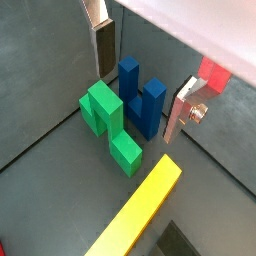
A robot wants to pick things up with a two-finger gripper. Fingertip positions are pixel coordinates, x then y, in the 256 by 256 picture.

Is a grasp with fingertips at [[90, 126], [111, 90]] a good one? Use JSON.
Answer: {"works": true}

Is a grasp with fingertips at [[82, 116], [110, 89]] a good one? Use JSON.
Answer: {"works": true}

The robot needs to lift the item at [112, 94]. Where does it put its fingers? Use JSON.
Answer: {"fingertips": [[81, 118], [120, 95]]}

